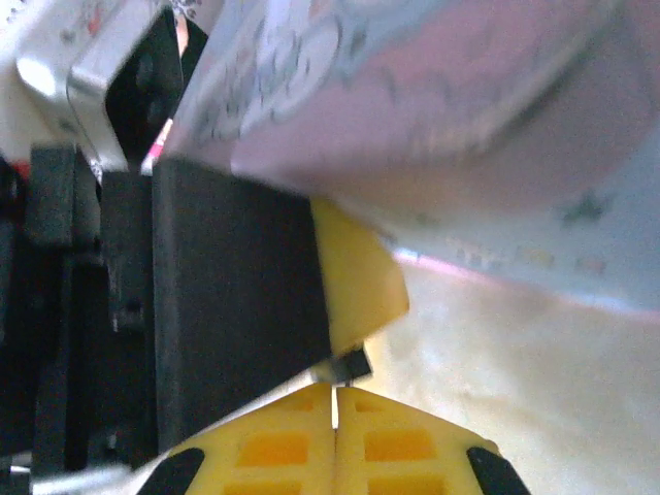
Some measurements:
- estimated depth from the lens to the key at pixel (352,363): 10.3cm
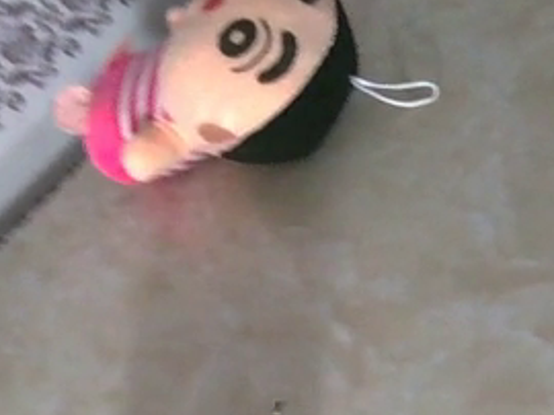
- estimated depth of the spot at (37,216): 57.0cm
